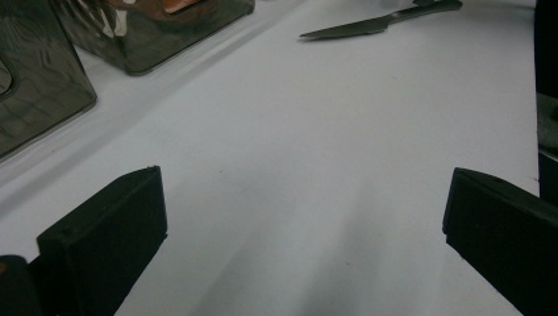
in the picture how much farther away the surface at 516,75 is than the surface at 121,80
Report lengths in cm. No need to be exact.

6 cm farther.

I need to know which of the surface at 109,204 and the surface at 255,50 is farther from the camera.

The surface at 255,50 is the more distant one.

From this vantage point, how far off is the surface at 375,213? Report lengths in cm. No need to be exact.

Roughly 15 cm from the viewpoint.

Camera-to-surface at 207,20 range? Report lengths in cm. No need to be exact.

I'd say 23 cm.

